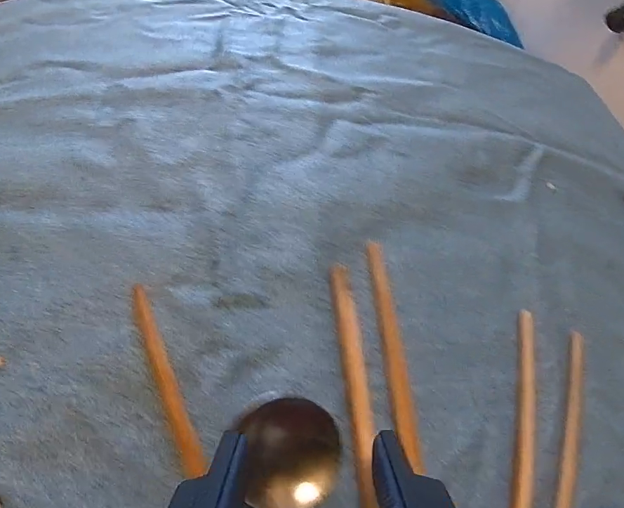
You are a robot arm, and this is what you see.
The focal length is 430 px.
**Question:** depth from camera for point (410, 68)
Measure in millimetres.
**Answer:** roughly 314 millimetres

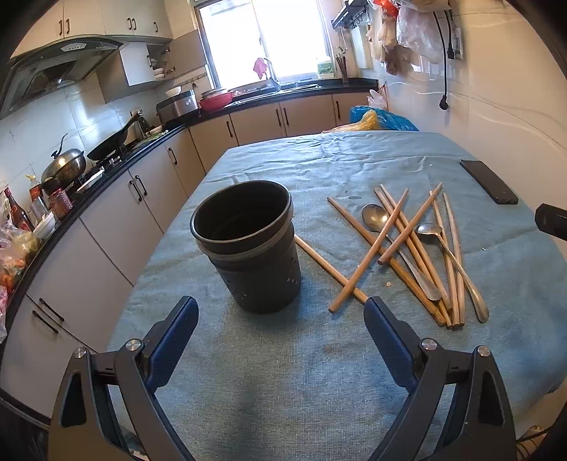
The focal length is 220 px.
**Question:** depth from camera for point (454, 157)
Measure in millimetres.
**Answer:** roughly 375 millimetres

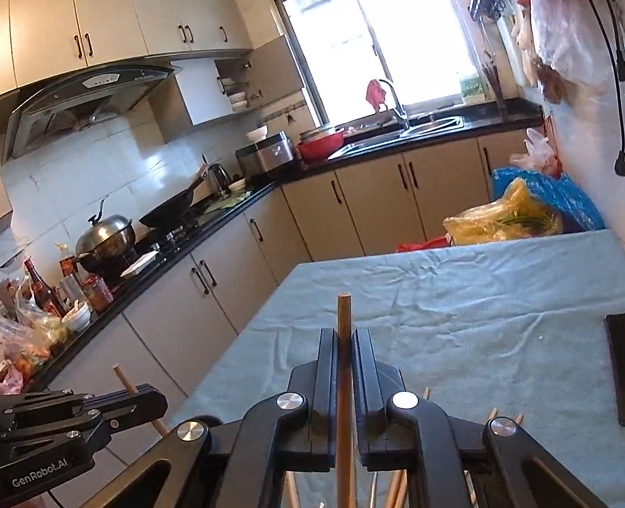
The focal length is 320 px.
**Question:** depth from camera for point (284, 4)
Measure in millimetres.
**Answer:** roughly 1806 millimetres

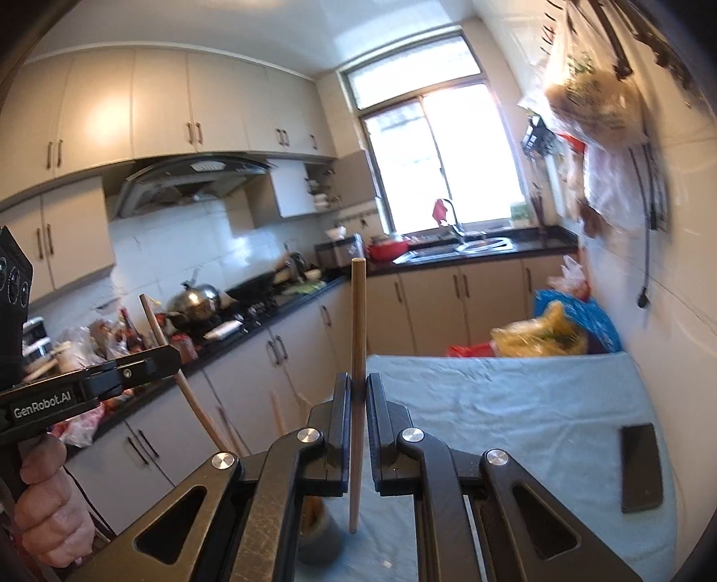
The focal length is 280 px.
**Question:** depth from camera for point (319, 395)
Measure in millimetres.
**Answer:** roughly 1527 millimetres

